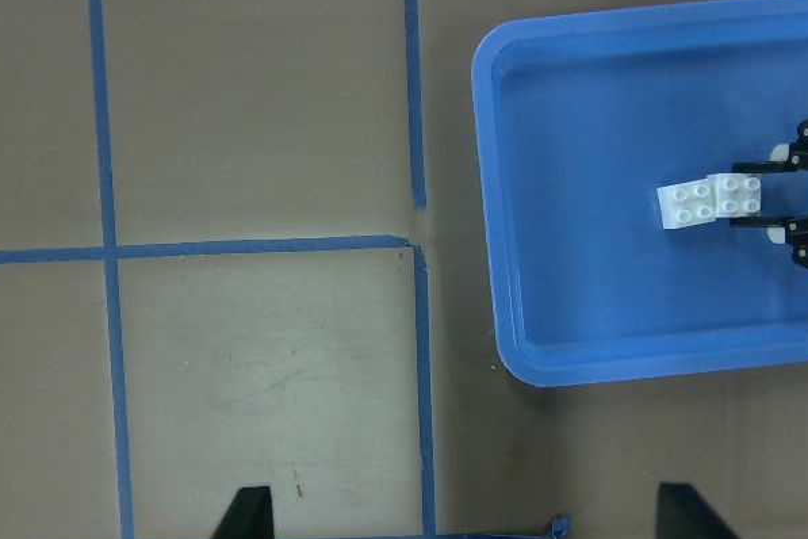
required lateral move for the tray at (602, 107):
Right
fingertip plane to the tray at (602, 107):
33.9cm
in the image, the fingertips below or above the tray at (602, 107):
Below
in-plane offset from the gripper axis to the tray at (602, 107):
12.5cm right and 14.2cm up
